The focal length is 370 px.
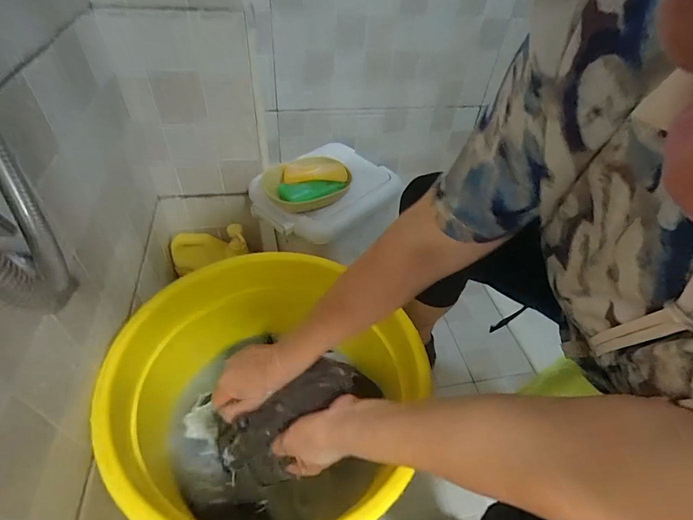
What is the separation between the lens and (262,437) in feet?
1.323

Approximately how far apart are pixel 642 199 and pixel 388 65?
92.3cm

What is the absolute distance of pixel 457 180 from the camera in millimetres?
301

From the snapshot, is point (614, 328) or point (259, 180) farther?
point (259, 180)

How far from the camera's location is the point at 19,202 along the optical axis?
0.223 meters

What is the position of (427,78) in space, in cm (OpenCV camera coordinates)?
(22.9, -51.1, 103.9)

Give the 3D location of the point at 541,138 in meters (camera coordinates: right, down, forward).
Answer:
(0.126, -0.078, 0.238)

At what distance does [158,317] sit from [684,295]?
0.518 metres

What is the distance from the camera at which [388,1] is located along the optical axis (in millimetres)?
915

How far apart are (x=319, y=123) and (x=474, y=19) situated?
0.477m

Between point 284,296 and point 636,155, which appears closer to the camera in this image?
point 636,155

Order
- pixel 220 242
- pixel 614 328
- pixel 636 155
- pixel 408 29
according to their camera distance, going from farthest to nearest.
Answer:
pixel 408 29 > pixel 220 242 > pixel 614 328 > pixel 636 155

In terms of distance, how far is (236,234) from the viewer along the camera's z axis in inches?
28.33

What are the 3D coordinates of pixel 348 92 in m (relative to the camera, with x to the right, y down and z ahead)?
(0.005, -0.467, 1.025)

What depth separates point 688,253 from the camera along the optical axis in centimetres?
19.9

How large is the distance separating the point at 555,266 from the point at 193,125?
587 mm

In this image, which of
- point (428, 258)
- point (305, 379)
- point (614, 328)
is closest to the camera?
point (614, 328)

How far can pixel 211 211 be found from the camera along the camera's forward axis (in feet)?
2.430

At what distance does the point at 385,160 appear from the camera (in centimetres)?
117.9

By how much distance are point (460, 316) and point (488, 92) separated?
0.670 meters

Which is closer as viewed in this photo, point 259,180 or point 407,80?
point 259,180

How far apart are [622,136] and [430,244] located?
17.0 centimetres

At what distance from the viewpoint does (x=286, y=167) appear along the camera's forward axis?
24.74 inches
